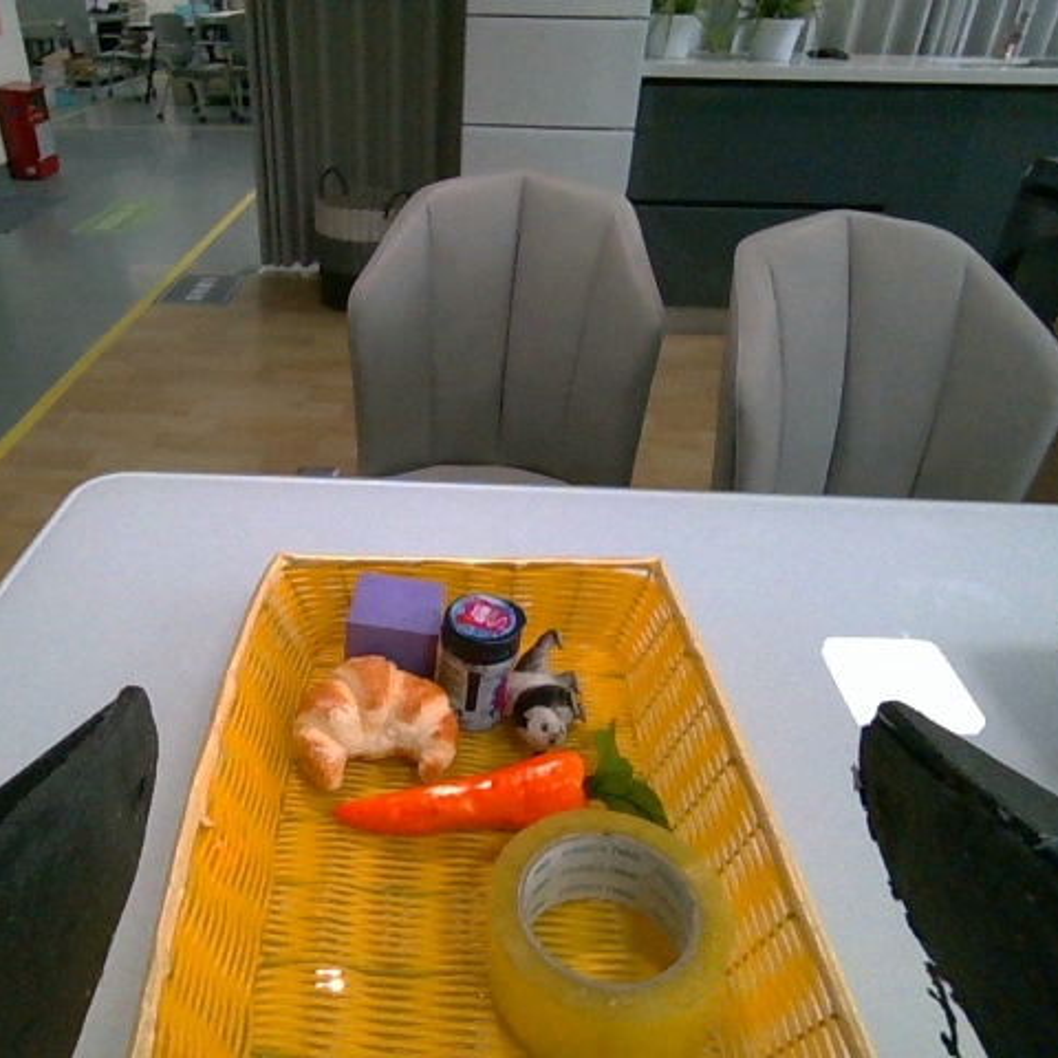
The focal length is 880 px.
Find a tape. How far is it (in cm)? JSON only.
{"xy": [585, 854], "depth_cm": 44.2}
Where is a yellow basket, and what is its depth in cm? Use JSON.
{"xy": [311, 935], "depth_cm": 43.6}
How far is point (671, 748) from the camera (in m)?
0.530
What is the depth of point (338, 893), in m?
0.458
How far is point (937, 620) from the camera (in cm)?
69.0
